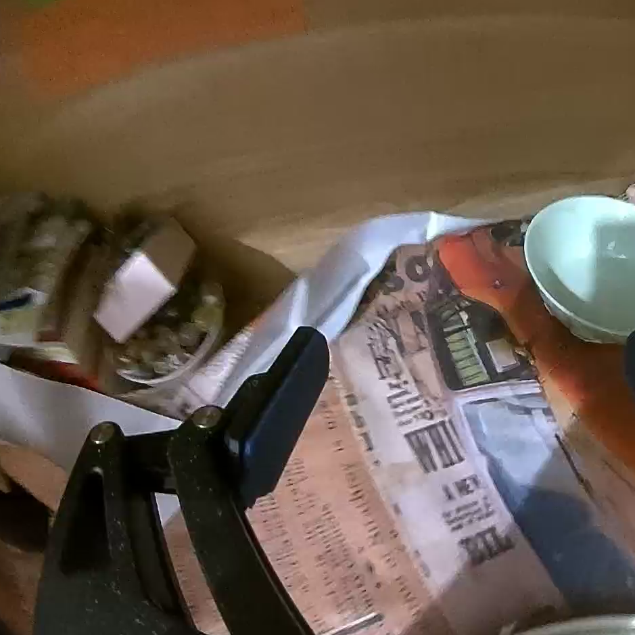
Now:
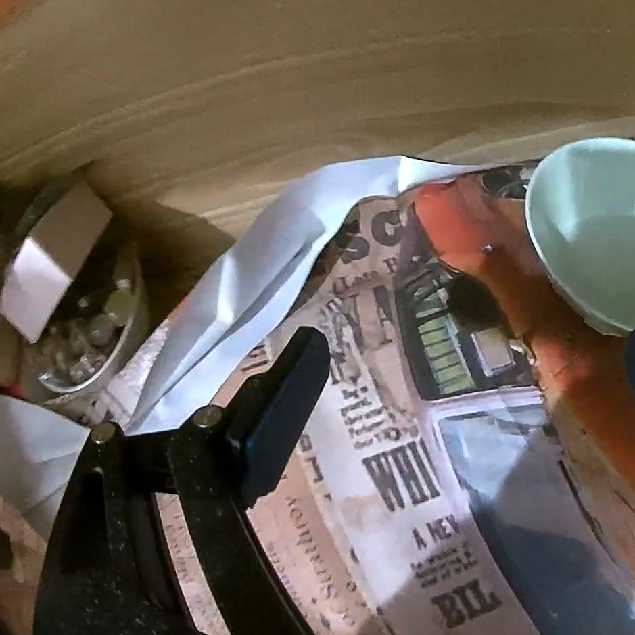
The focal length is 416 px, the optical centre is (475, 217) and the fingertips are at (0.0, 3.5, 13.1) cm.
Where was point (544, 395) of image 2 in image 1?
[542, 386]
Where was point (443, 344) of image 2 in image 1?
[465, 350]
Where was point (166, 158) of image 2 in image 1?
[246, 205]
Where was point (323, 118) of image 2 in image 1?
[373, 183]
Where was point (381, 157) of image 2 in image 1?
[415, 213]
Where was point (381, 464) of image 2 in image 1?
[419, 437]
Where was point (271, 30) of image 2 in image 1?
[340, 116]
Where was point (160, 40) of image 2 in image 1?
[254, 115]
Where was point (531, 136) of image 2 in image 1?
[529, 196]
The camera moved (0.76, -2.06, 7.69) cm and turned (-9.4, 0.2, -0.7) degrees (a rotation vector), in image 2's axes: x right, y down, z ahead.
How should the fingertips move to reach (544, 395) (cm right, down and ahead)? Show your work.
Match in image 1: (542, 386)
Lens distortion: noticeable, but triangulation still works here
Without the rotation = (542, 386) rotated by (9.4, -0.2, 0.7) degrees = (536, 311)
Shift in y = 311 - 395 = -84 px
Pixels from centre = 311 - 217 = 94 px
Depth = (focal length × move down - pixels from centre × move ahead) / shift = (416 × (-2.06) - 94 × 7.69) / (-84) = (-856.96 - 722.86) / (-84) = -1579.82 / (-84) = 18.8 cm
Right of the camera ≈ 3.4 cm
Down from the camera ≈ 8.7 cm
Offset = (right, down, depth) - fingertips = (3.4, 8.7, 18.8) - (0.0, 3.5, 13.1) = (3.4, 5.2, 5.7) cm
Is that point where the fingertips would close? no
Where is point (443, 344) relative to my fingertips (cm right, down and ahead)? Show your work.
Match in image 1: (465, 350)
Lens distortion: small
Without the rotation = (465, 350) rotated by (9.4, -0.2, 0.7) degrees = (463, 278)
Shift in y = 278 - 344 = -66 px
Pixels from centre = 278 - 217 = 61 px
Depth = (focal length × move down - pixels from centre × move ahead) / shift = (416 × (-2.06) - 61 × 7.69) / (-66) = (-856.96 - 469.09) / (-66) = -1326.05 / (-66) = 20.1 cm
Right of the camera ≈ -1.6 cm
Down from the camera ≈ 6.4 cm
Offset = (right, down, depth) - fingertips = (-1.6, 6.4, 20.1) - (0.0, 3.5, 13.1) = (-1.6, 2.9, 7.0) cm
Is that point where the fingertips would close? no
